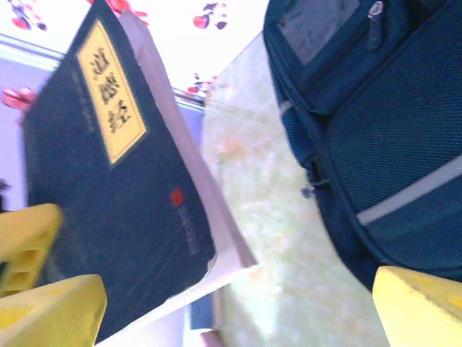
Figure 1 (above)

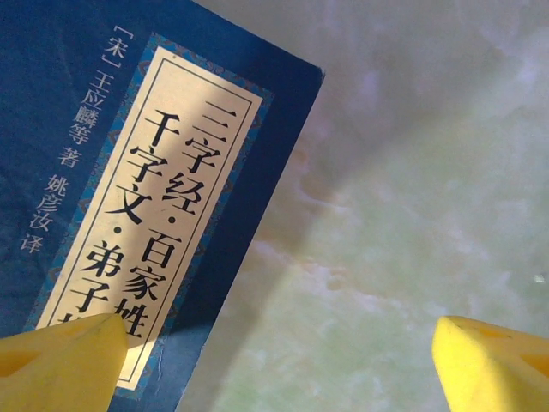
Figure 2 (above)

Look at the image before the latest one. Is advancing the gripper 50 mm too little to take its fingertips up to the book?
Yes.
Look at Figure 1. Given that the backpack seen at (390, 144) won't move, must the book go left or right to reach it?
right
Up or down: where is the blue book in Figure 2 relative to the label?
up
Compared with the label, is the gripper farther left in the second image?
No.
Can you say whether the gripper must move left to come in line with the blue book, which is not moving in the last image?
Yes.
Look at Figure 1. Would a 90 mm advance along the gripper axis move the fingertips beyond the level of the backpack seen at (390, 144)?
No.
